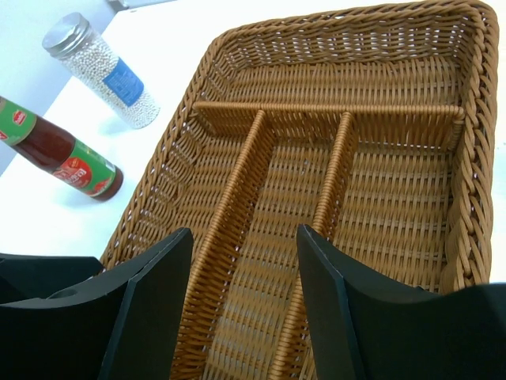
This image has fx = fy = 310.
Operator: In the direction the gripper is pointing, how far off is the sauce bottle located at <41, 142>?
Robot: Approx. 17.4 centimeters
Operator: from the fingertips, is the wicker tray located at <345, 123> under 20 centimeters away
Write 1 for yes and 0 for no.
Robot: 1
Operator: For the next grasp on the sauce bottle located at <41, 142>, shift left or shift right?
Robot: Left
